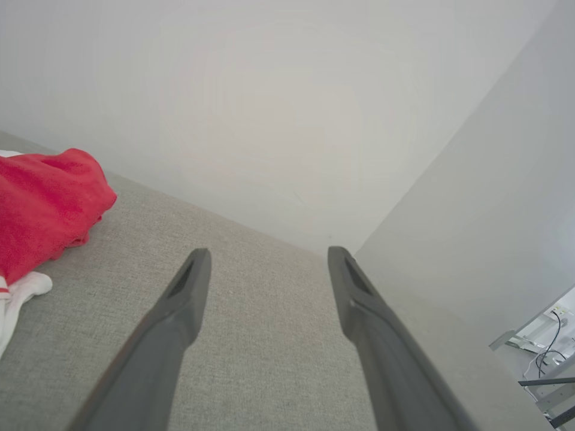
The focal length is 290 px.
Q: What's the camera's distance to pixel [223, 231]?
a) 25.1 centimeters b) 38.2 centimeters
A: b
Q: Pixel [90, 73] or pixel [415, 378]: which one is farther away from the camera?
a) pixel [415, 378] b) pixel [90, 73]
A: b
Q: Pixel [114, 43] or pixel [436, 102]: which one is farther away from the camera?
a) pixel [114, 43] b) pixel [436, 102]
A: b
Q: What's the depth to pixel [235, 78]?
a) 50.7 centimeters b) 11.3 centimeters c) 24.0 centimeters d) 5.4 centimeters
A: a
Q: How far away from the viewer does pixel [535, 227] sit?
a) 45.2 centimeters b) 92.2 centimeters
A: b
